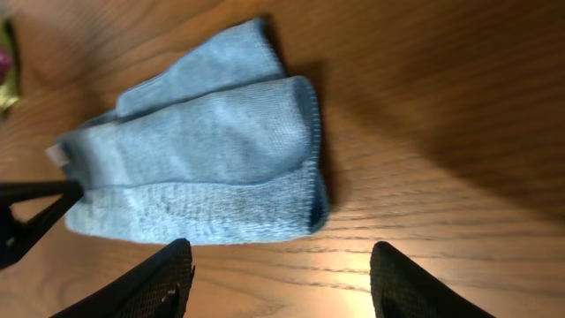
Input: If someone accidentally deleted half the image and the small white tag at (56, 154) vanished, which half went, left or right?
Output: left
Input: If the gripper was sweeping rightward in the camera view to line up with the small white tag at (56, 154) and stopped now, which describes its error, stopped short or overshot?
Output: overshot
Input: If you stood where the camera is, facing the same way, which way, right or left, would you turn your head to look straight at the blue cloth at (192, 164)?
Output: left
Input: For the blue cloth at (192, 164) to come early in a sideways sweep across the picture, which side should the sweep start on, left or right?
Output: left
